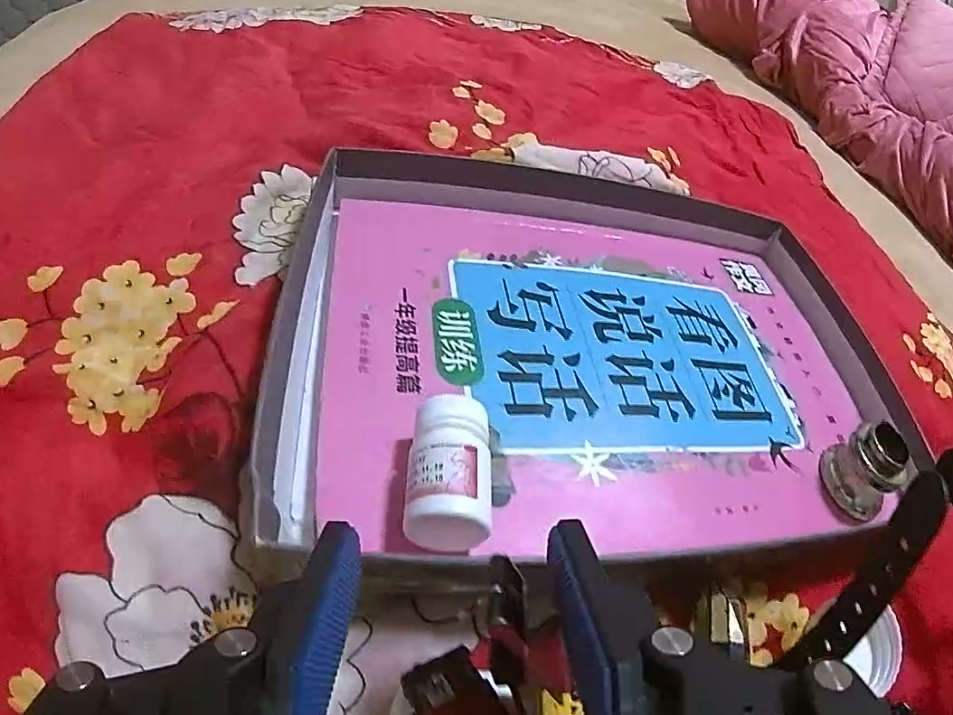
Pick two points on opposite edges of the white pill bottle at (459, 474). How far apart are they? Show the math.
Real size ≈ 2.6 cm
Endpoints: (406, 471), (492, 476)
Size in pixels = √((492 − 406)² + (476 − 471)²) = 86 px
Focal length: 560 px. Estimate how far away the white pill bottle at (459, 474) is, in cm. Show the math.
Distance = focal length × real size ÷ size in pixels = 560 × 2.6 ÷ 86 = 16.9 cm
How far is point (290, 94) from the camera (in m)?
0.363
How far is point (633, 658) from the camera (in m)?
0.070
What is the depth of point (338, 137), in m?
0.313
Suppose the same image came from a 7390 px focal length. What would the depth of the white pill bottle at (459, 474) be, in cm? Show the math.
Distance = focal length × real size ÷ size in pixels = 7390 × 2.6 ÷ 86 = 223.4 cm
